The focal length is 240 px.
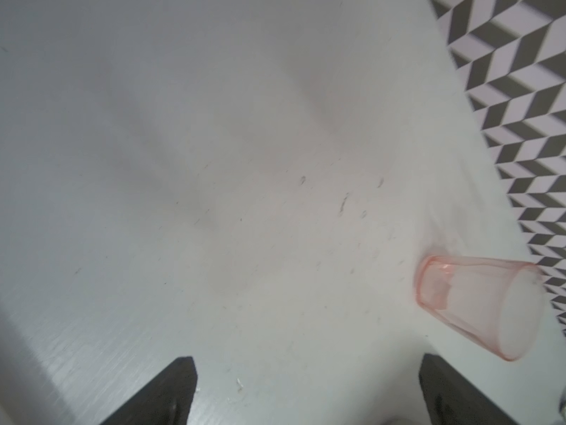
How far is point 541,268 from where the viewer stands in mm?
410

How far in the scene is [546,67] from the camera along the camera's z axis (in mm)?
237

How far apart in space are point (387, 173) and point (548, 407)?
2.291 ft

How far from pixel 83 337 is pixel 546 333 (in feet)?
2.413

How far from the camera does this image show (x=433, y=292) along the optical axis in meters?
0.253

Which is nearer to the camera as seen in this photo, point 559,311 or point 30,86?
point 30,86

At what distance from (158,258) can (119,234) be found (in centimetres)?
2.5

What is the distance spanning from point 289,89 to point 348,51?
76 millimetres

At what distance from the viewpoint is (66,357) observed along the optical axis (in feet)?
0.440

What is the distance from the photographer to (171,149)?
0.487 ft

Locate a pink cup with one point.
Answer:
[481, 301]

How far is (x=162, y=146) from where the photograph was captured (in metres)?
0.147

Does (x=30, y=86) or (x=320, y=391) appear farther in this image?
(x=320, y=391)

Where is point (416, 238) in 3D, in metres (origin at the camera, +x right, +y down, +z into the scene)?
(0.152, 0.028, 0.270)

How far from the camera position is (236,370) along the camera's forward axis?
17.9cm

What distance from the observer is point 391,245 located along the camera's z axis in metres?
0.251

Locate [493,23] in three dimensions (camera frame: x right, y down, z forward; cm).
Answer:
(21.0, -17.6, 23.9)

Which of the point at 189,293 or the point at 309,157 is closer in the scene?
the point at 189,293
